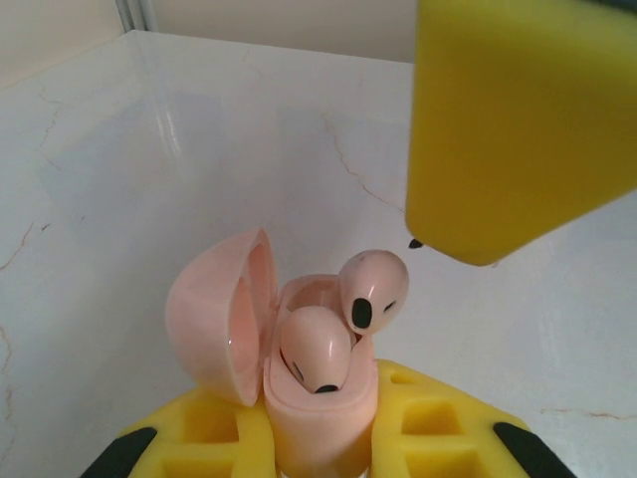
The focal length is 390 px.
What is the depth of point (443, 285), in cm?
24.5
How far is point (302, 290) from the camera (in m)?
0.092
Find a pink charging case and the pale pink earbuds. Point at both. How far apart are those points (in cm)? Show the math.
Pink charging case: at (224, 319), depth: about 6.0 cm
Pale pink earbuds: at (317, 349), depth: about 6.4 cm
Difference in the image plane: about 1.5 cm
Depth difference = 6.4 - 6.0 = 0.4 cm
Distance = sqrt(difference in the image plane^2 + depth difference^2) = sqrt(1.5^2 + 0.4^2) = 1.6 cm
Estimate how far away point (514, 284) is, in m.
0.246
